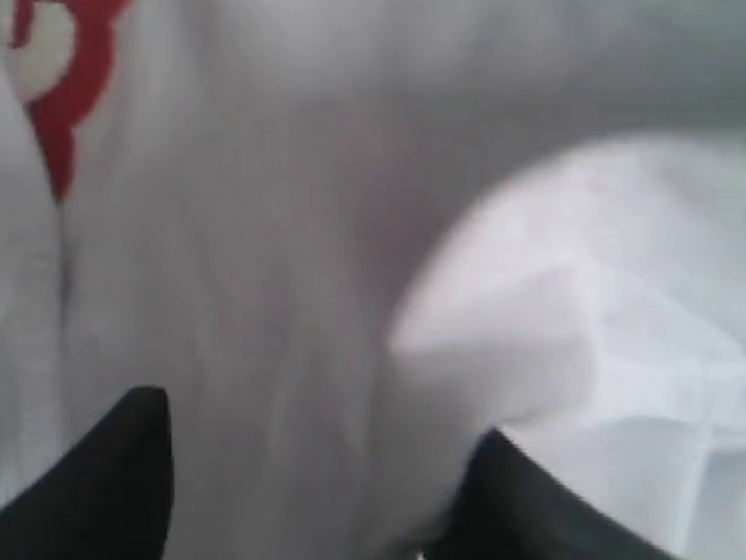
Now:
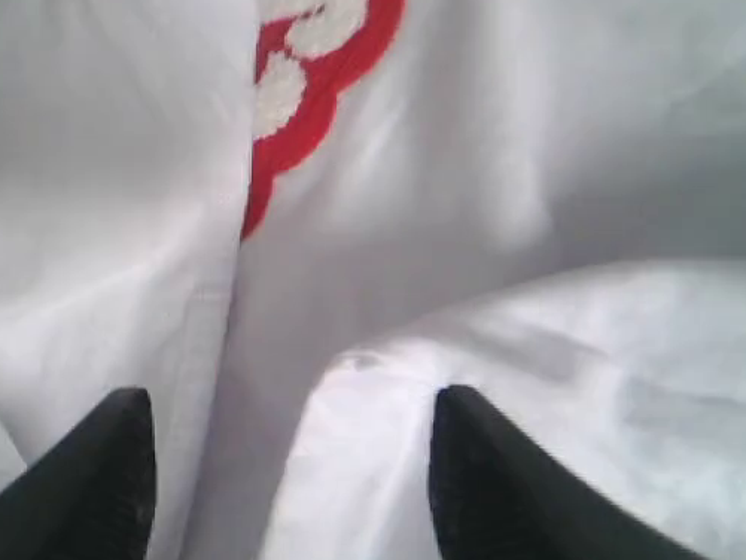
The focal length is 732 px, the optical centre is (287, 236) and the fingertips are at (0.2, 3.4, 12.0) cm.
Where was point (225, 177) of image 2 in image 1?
[8, 155]
